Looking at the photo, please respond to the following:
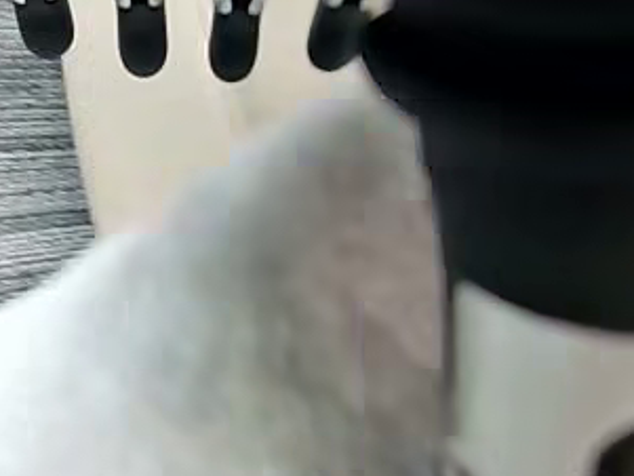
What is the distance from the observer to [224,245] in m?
0.12

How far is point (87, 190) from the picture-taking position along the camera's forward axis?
0.42 meters

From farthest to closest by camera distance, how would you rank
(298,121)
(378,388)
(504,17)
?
(298,121) → (378,388) → (504,17)

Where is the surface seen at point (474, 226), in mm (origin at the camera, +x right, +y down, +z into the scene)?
(15, -1, 65)

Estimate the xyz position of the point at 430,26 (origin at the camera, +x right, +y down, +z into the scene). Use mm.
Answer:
(10, -18, 58)

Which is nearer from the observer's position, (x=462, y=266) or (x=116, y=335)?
(x=462, y=266)

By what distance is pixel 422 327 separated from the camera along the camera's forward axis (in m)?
0.11

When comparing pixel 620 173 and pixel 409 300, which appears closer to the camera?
pixel 620 173

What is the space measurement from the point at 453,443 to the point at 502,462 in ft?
0.04

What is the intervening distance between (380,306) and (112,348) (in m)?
0.05

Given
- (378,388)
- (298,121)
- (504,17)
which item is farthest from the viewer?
(298,121)

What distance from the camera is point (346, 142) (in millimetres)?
120

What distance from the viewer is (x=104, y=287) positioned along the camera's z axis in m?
0.13

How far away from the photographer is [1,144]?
396 millimetres

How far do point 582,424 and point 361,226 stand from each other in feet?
0.15

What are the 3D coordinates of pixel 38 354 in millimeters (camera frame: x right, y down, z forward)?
(-52, 22, 122)

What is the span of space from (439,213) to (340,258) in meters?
0.05

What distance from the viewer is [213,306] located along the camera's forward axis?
0.12m

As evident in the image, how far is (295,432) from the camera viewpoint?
10.9 cm

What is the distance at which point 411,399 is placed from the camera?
0.11m

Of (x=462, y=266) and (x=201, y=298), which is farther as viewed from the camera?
(x=201, y=298)

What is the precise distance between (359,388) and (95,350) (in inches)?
1.97
